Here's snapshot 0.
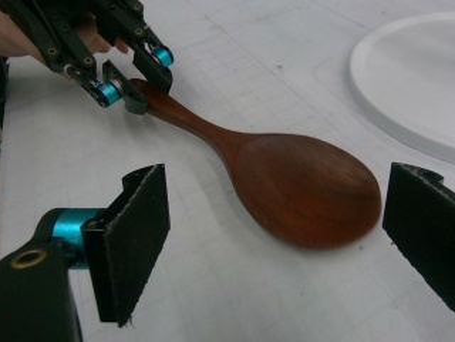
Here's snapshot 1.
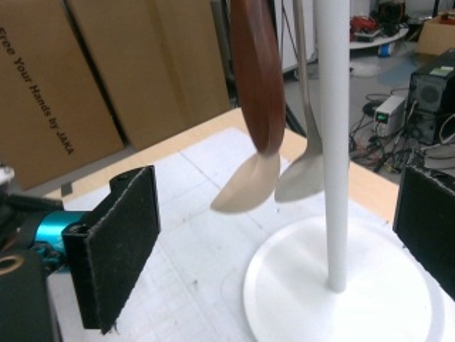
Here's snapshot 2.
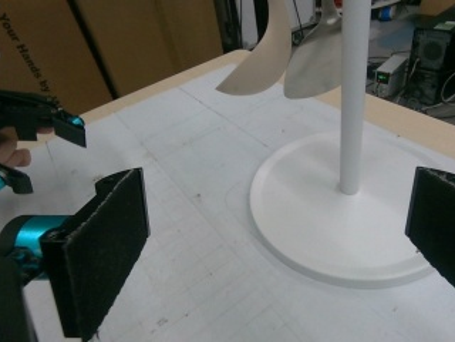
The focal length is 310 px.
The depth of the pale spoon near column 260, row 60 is 23.4 cm.
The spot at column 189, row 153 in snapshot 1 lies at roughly 63.0 cm from the camera.
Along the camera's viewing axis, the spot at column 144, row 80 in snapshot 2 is 189.3 cm out.
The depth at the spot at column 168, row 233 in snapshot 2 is 33.3 cm.
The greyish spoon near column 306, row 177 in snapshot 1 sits 30.1 cm from the camera.
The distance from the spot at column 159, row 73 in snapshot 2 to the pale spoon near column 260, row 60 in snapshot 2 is 182.6 cm.
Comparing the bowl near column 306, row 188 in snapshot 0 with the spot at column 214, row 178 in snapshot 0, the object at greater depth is the spot at column 214, row 178 in snapshot 0.
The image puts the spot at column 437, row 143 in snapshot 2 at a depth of 37.4 cm.
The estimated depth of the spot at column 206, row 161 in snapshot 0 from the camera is 22.8 cm.
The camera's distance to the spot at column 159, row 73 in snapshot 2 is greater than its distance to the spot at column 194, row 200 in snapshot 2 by 156.7 cm.
